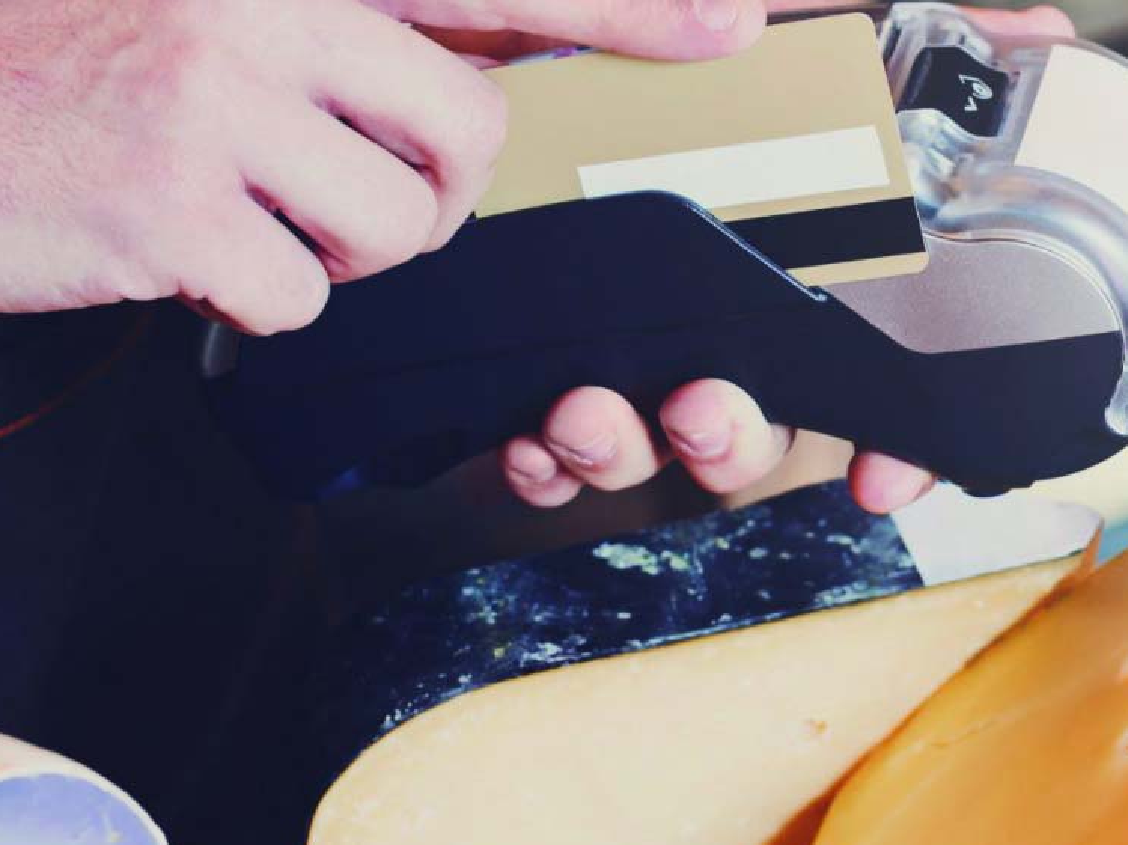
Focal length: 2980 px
Could you estimate how far the spot at pixel (136, 568) is from the camera?
roughly 28.2 inches
From where this photo was taken, how far away is the transparent plastic cover on terminal?
roughly 23.6 inches
The card reader is how far from the camera?
roughly 24.1 inches
I'm checking: the gold credit card further than 10 inches from the camera?
yes
Can you tell how far the spot at pixel (113, 704) is from the camera?
roughly 28.4 inches
Depth to the spot at pixel (288, 74), please.
roughly 21.5 inches
Where along the depth axis is the spot at pixel (535, 627), counting from the camera?
roughly 26.3 inches
